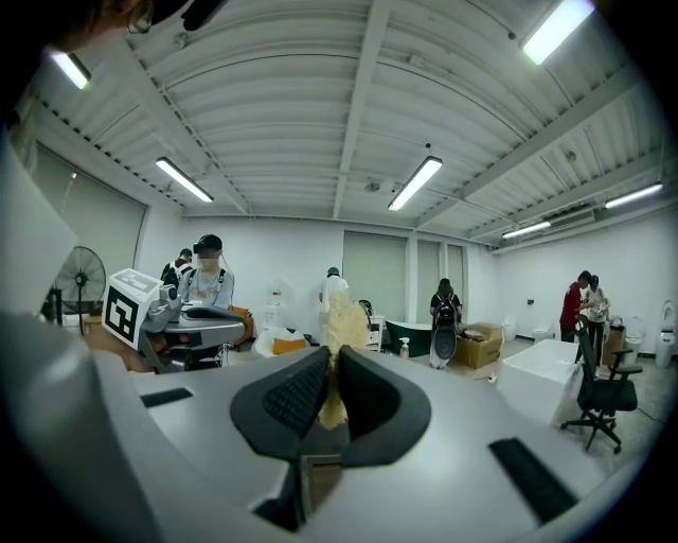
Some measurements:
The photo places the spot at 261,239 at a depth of 3.18 m.
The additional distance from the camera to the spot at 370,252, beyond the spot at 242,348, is 1.19 m.
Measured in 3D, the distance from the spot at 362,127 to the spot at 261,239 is 2.82 m.
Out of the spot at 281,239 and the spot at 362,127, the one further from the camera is the spot at 281,239.
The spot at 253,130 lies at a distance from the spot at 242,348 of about 3.34 m.
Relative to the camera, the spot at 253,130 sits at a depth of 1.31 m.
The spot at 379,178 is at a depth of 1.92 m.
